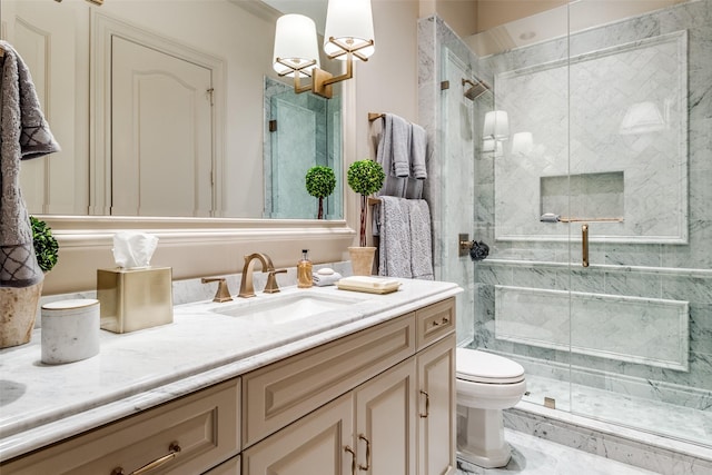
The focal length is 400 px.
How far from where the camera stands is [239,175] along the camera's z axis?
4.65ft

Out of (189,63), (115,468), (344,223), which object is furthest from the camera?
(344,223)

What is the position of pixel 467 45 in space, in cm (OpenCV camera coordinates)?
(78, -134, 280)

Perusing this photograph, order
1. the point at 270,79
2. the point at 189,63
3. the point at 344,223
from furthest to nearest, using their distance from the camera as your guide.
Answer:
the point at 344,223 > the point at 270,79 > the point at 189,63

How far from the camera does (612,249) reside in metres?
2.59

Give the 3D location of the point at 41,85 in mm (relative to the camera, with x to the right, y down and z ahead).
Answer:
(-751, -364, 959)

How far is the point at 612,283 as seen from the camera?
2588 millimetres

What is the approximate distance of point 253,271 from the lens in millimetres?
1370

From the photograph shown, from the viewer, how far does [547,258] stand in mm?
2742

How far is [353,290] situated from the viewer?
146 centimetres

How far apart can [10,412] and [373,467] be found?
2.87 feet

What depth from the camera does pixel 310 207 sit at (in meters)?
1.73

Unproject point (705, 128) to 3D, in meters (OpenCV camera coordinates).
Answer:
(2.03, -0.63, 2.33)

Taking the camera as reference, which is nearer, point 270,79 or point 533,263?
point 270,79

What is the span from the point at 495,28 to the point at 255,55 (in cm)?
201

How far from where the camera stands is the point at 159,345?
30.6 inches

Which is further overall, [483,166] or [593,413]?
[483,166]

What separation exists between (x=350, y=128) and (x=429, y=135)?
0.73 metres

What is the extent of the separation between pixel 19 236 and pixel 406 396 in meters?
1.06

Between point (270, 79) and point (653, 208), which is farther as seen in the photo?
point (653, 208)

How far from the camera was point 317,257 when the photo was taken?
69.2 inches

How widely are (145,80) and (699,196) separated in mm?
2879

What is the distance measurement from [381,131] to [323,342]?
142cm
